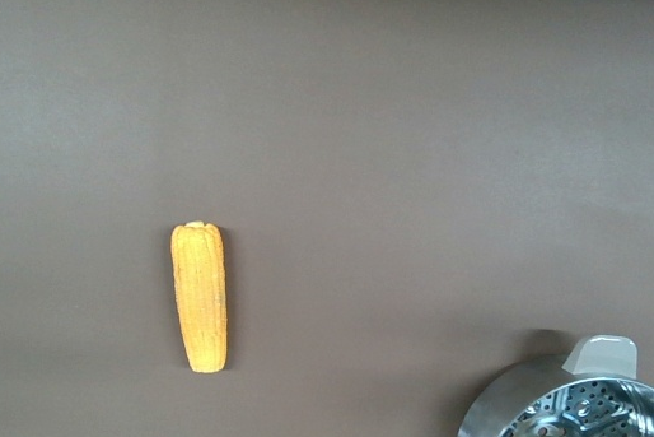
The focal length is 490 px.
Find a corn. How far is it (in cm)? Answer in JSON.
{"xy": [197, 240], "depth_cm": 47.8}
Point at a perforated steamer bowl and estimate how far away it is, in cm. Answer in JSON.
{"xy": [585, 399], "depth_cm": 56.9}
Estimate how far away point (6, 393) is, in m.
0.54
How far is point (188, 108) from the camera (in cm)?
49.4
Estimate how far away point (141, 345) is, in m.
0.54
